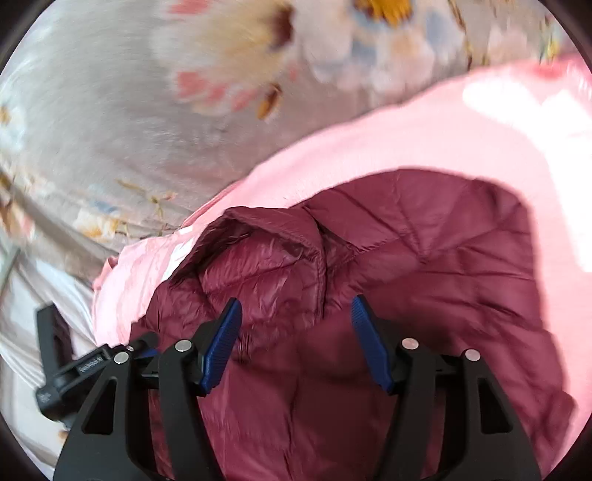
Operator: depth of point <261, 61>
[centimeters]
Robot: About 19 centimeters.
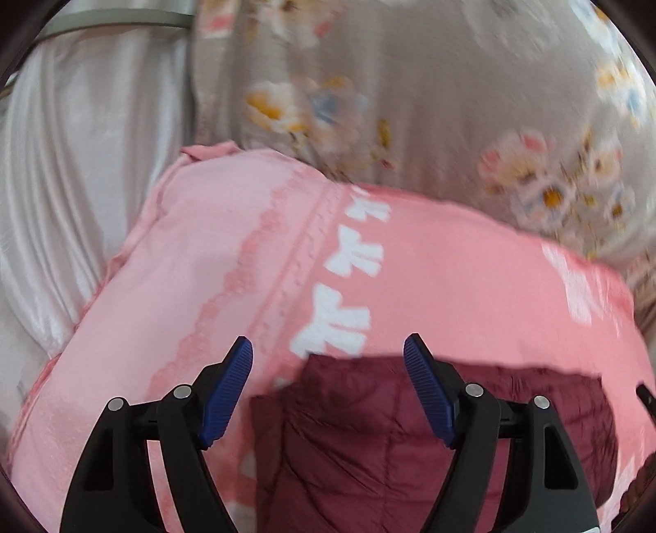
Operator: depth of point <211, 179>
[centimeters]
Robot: About 42 centimeters.
